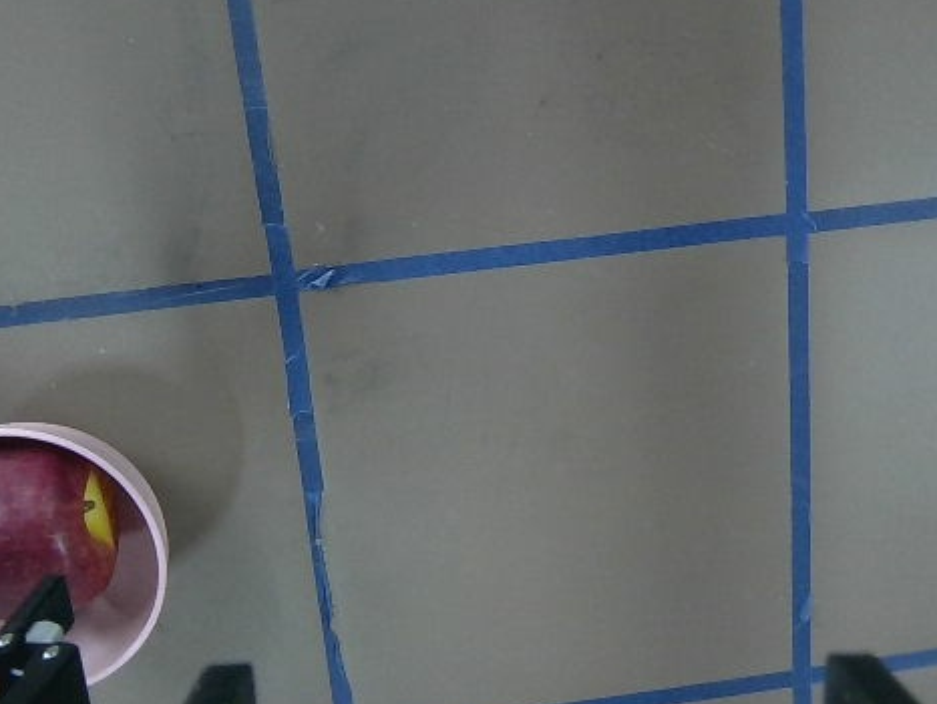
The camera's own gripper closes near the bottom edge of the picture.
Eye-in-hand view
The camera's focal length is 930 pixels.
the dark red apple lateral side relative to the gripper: left
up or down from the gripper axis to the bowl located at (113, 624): down
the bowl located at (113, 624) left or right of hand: left
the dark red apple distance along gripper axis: 19.9 cm
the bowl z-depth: 40.7 cm
